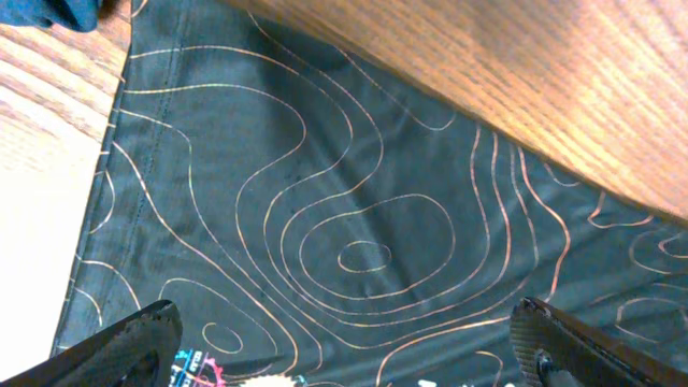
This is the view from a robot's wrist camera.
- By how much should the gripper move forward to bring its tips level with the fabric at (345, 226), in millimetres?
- about 93 mm
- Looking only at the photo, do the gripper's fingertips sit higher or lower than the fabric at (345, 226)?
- lower
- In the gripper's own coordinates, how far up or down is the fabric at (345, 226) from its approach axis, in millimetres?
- down 28 mm
